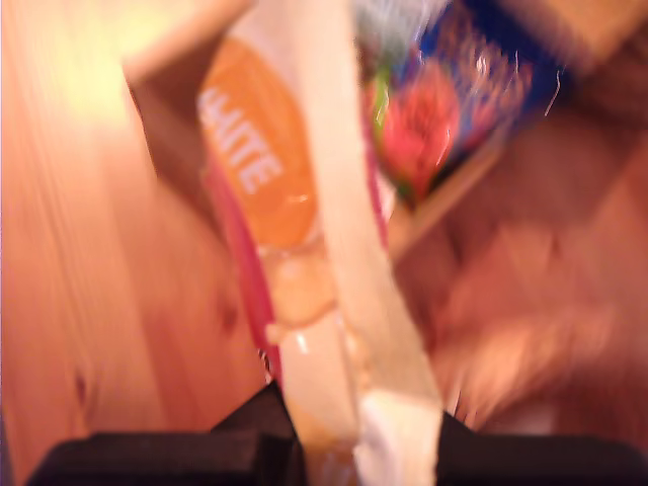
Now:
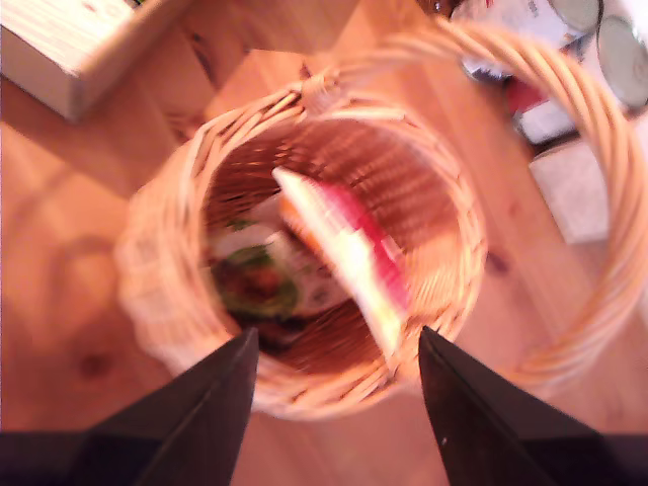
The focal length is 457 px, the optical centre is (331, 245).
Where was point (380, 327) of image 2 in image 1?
out of view
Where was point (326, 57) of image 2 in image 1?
[576, 241]
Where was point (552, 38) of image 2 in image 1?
out of view
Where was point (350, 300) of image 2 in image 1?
out of view
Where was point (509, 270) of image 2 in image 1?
out of view
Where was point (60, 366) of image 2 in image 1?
out of view
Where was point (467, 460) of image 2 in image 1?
on the gripper
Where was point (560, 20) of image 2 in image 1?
out of view
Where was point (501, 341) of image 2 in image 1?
out of view
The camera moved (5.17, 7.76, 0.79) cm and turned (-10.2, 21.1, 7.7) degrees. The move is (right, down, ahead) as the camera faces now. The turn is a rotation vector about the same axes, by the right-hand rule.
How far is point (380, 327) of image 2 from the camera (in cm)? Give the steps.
Match in image 1: out of view, so can't triangulate
Depth: about 26.6 cm
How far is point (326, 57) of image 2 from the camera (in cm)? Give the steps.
Match in image 1: (576, 241)
Lens distortion: small
With the camera's turn undone = (576, 241) rotated by (10.2, -21.1, -7.7) degrees = (383, 144)
Shift in y = 144 - 57 = 87 px
Pixels from centre = 144 - 245 = -101 px
Depth = (focal length * move down - pixels from centre * move ahead) / shift = (457 * 7.76 - (-101) * 0.79) / 87 = (3546.32 - (-79.79)) / 87 = 3626.11 / 87 = 41.7 cm
